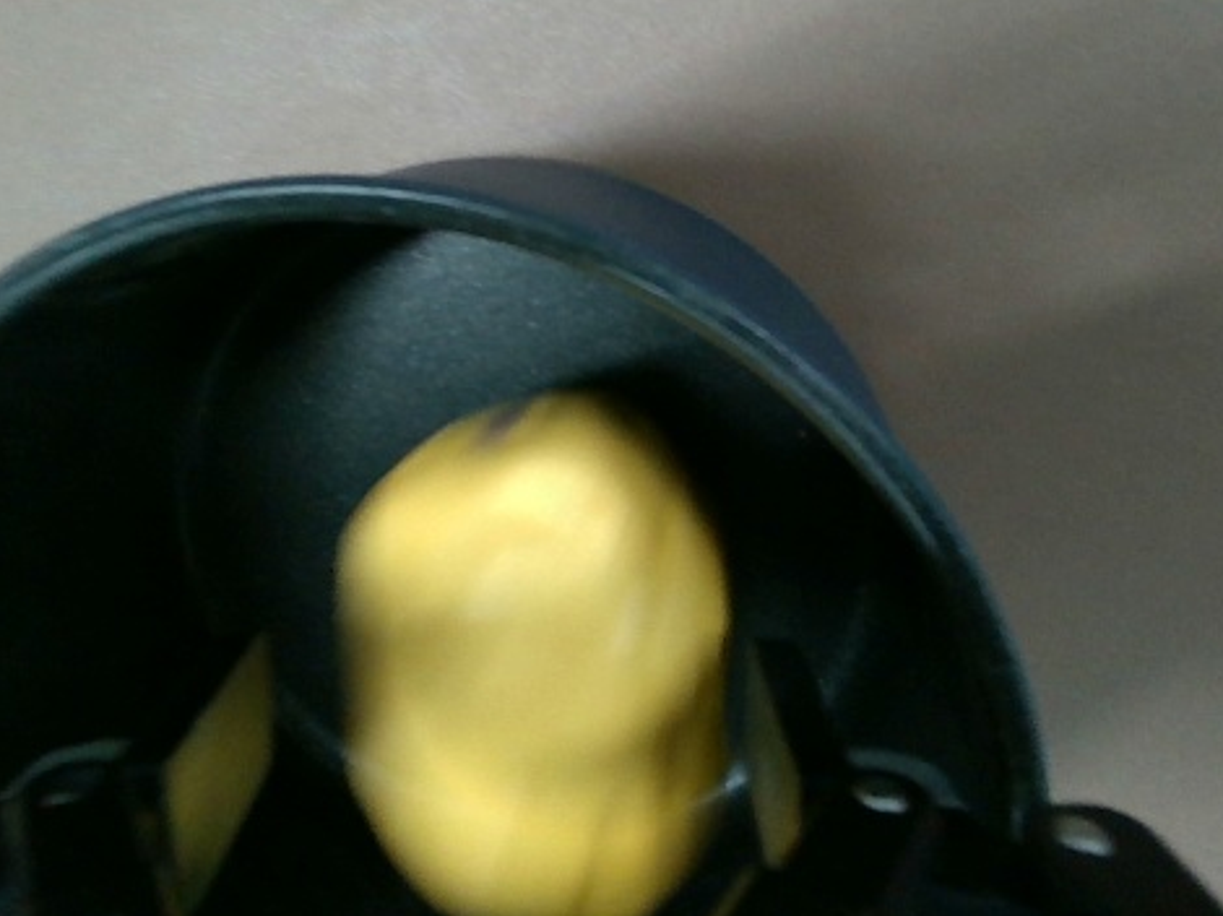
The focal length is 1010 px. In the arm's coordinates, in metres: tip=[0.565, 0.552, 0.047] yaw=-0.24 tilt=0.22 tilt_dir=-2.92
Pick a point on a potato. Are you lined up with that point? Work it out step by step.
Potato: at (534, 696)
Going straight down, the gripper lands at: (512, 675)
Offset right in the image ≈ 0.007 m
Offset up in the image ≈ 0.005 m, after correcting for the viewing angle (in raw pixels, the point is below the landing spot)
Image right, in the arm's axes = (cos(yaw), sin(yaw)) = (cos(-0.24), sin(-0.24)) = (0.971, -0.238)
Image up, in the arm's axes = (-sin(yaw), cos(yaw)) = (0.238, 0.971)
Move = offset right × image right + offset up × image up = 0.007 × (0.971, -0.238) + 0.005 × (0.238, 0.971) = (0.008, 0.003) m
Target = tip + move = (0.565, 0.552) + (0.008, 0.003) = (0.573, 0.555) m
Length of the move = √(0.008² + 0.003²) = 0.009 m
Lined up (within 0.02 m)? 0.009 < 0.02, so yes
